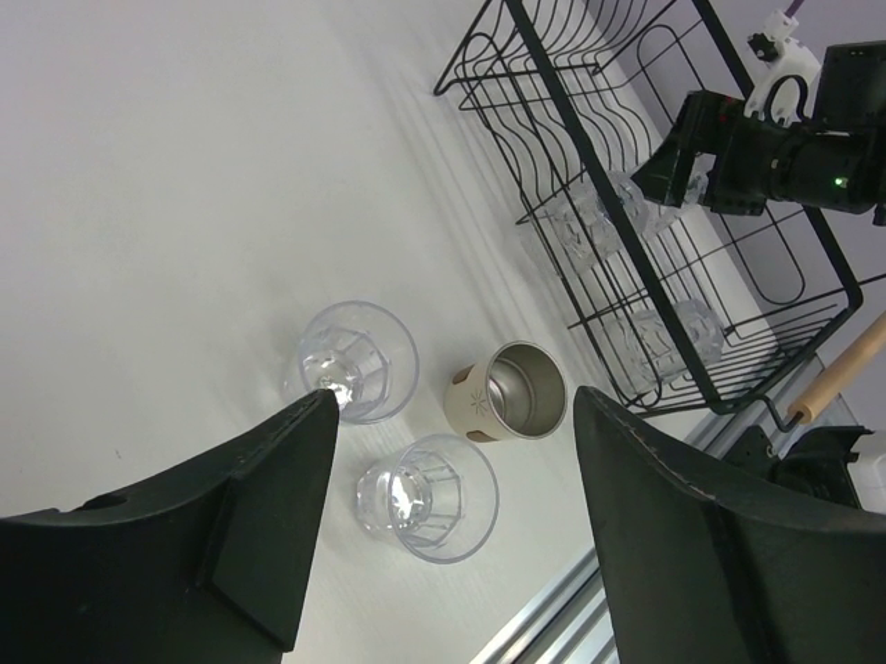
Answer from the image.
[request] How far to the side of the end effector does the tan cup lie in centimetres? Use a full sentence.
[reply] The side-to-side move that centers the gripper on the tan cup is 4.9 centimetres right.
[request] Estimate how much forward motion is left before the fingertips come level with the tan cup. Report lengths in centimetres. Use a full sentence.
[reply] Along the tool axis, the tan cup sits beyond the tool tip by 18.6 centimetres.
